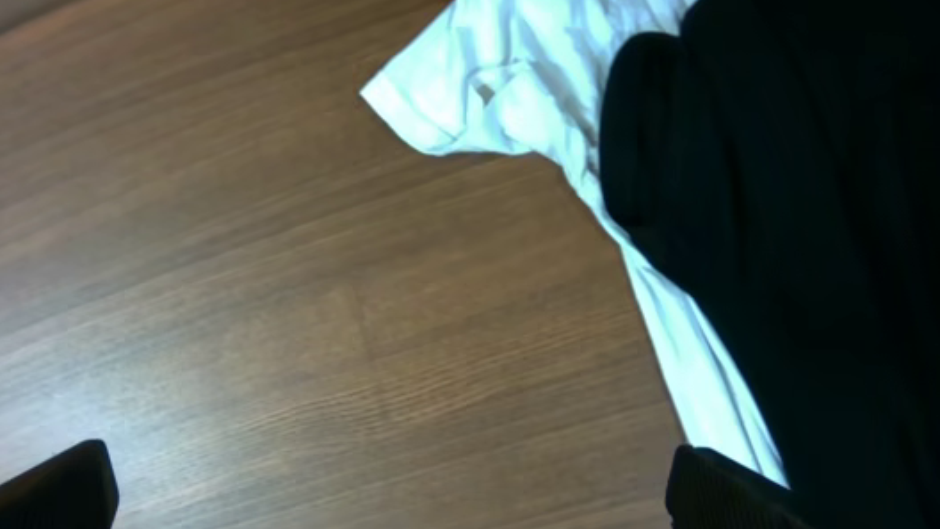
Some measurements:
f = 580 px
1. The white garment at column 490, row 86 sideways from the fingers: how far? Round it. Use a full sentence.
I need to move sideways to line up with the white garment at column 490, row 86, and the move is 5 cm to the right.
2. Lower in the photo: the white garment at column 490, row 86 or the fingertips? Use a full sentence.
The fingertips are lower in the photo.
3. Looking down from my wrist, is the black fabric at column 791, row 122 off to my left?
no
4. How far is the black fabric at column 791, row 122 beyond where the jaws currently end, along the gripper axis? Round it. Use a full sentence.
Depth-wise, along the approach, the black fabric at column 791, row 122 lies in front of the fingers by 25 cm.
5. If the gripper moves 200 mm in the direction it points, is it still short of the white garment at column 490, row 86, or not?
yes
